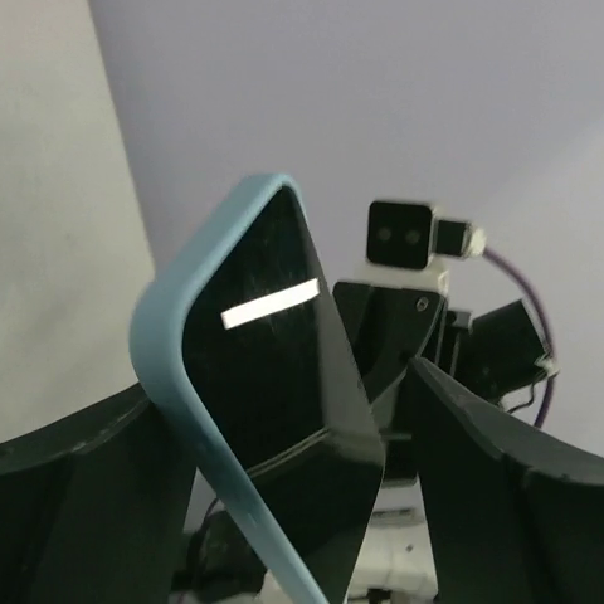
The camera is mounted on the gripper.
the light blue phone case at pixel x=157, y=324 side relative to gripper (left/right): left
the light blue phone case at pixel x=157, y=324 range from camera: 8.8 cm
